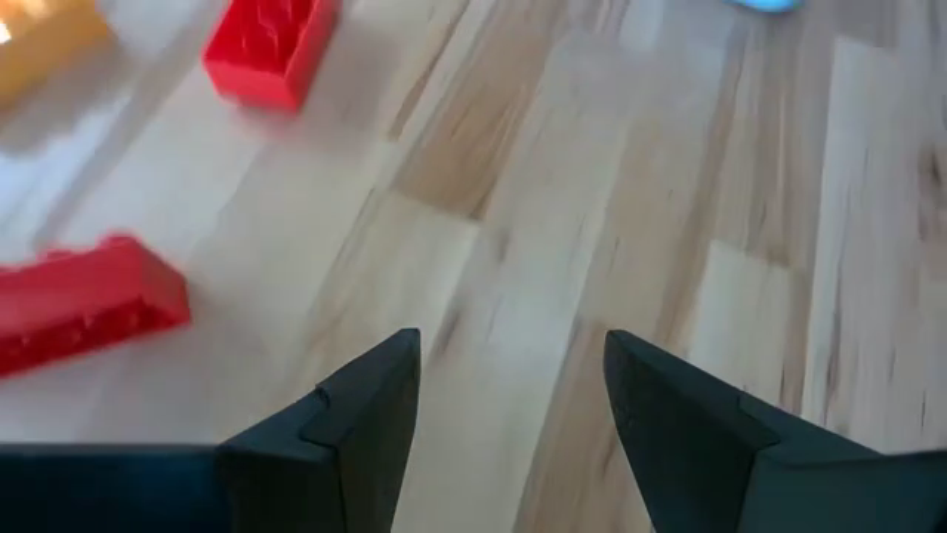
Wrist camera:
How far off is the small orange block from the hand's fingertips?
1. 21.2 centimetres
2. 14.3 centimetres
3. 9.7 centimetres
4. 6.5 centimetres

1

